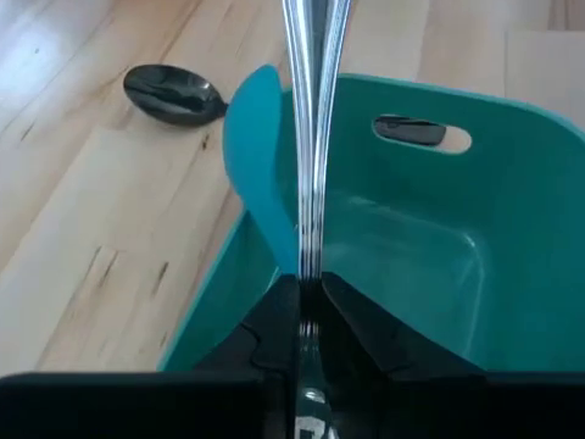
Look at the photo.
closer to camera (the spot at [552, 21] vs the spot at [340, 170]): spot at [340, 170]
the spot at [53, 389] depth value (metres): 0.03
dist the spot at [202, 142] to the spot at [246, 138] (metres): 0.08
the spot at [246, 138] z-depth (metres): 0.14
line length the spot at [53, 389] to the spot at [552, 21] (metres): 0.29
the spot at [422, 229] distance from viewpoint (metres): 0.17
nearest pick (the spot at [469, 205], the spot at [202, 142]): spot at [469, 205]
